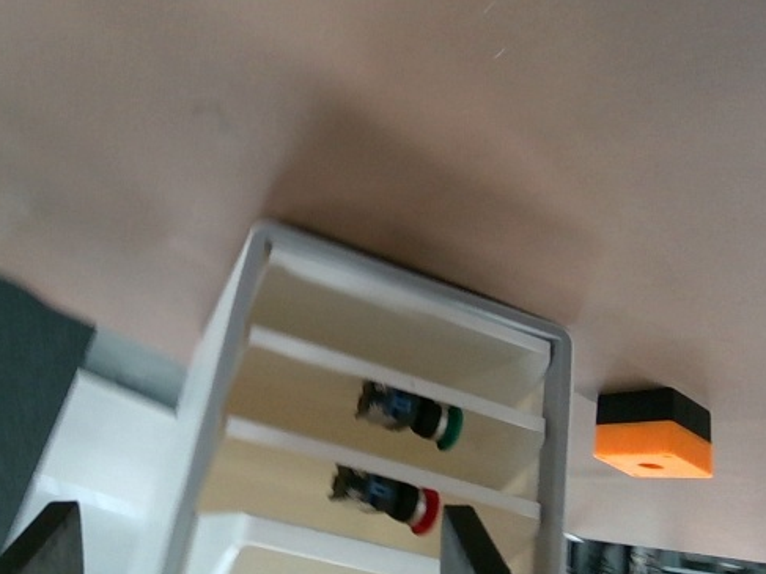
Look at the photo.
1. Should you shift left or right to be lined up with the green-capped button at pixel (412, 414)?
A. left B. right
B
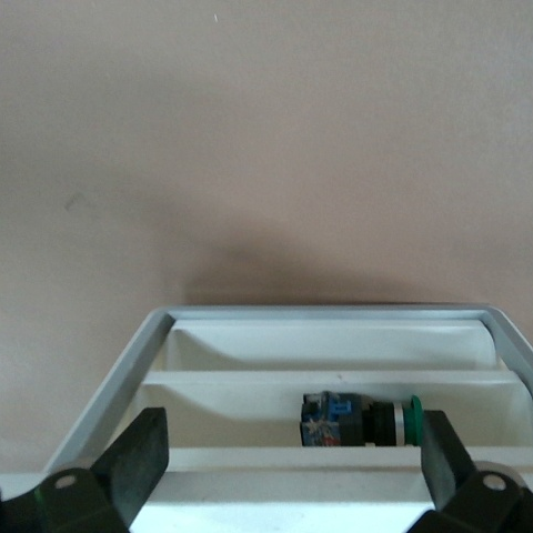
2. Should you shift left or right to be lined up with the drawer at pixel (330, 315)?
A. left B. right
B
